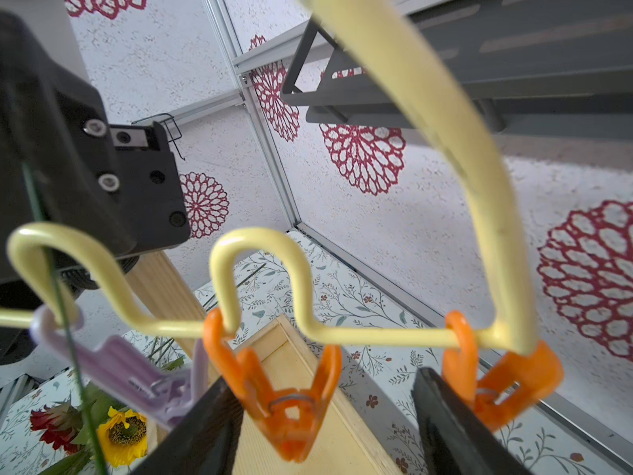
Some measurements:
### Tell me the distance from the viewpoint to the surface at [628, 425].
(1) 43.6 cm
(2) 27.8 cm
2

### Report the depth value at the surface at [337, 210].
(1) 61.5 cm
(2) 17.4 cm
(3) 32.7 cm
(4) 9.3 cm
1

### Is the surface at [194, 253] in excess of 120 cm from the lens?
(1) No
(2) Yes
1

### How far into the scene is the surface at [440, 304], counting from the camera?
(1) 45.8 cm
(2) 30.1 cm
1

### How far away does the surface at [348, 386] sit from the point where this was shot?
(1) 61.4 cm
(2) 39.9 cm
2

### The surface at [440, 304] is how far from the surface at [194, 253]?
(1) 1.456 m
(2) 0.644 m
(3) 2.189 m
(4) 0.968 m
2

